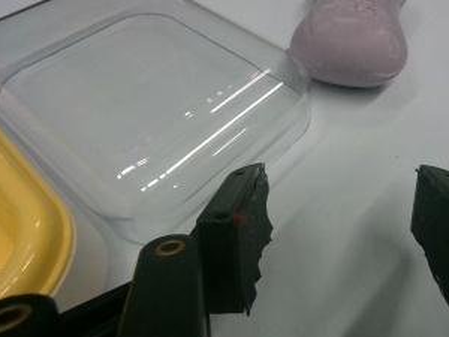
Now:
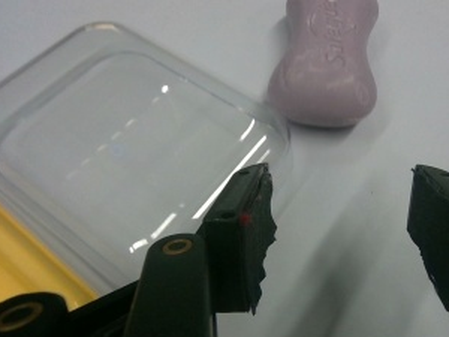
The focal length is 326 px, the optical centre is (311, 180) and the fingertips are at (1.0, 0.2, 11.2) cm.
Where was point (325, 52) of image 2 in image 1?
[355, 3]
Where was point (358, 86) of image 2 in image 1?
[388, 38]
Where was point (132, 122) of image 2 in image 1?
[143, 71]
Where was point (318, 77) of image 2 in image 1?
[346, 26]
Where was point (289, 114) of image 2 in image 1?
[312, 66]
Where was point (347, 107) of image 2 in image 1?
[376, 61]
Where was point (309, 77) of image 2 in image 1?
[336, 25]
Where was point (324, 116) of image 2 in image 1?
[349, 70]
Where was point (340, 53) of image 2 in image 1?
[371, 5]
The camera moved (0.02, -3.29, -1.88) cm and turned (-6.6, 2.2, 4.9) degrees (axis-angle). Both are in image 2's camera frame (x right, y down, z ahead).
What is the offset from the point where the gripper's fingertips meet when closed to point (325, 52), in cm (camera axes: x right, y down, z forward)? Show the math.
Same point in image 1: (355, 3)
Lens distortion: small
Corrected for the turn = (355, 3) rotated by (6.6, -2.2, -4.9) degrees = (327, -51)
Shift in y = -51 - 52 = -103 px
Pixels from centre = -51 - 180 = -231 px
Depth = (focal length * move down - pixels from centre * move ahead) / shift = (326 * (-3.29) - (-231) * (-1.88)) / (-103) = (-1072.54 - 434.28) / (-103) = -1506.82 / (-103) = 14.6 cm
Right of the camera = (x - centre x) * depth / focal length = (325 - 311) * 14.6 / 326 = 0.6 cm
Down from the camera = (y - centre y) * depth / focal length = (52 - 180) * 14.6 / 326 = -5.7 cm
From the fingertips = (right, down, depth) - fingertips = (0.6, -5.7, 14.6) - (1.0, 0.2, 11.2) = (-0.4, -5.9, 3.4) cm
Would closing now pinch that exact spot? no
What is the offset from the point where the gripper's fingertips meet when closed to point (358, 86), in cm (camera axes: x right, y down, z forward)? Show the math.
Same point in image 1: (388, 38)
Lens distortion: small
Corrected for the turn = (388, 38) rotated by (6.6, -2.2, -4.9) degrees = (364, -14)
Shift in y = -14 - 86 = -100 px
Pixels from centre = -14 - 180 = -194 px
Depth = (focal length * move down - pixels from centre * move ahead) / shift = (326 * (-3.29) - (-194) * (-1.88)) / (-100) = (-1072.54 - 364.72) / (-100) = -1437.26 / (-100) = 14.4 cm
Right of the camera = (x - centre x) * depth / focal length = (358 - 311) * 14.4 / 326 = 2.1 cm
Down from the camera = (y - centre y) * depth / focal length = (86 - 180) * 14.4 / 326 = -4.2 cm
From the fingertips = (right, down, depth) - fingertips = (2.1, -4.2, 14.4) - (1.0, 0.2, 11.2) = (1.1, -4.4, 3.2) cm
Would closing now pinch that exact spot? no
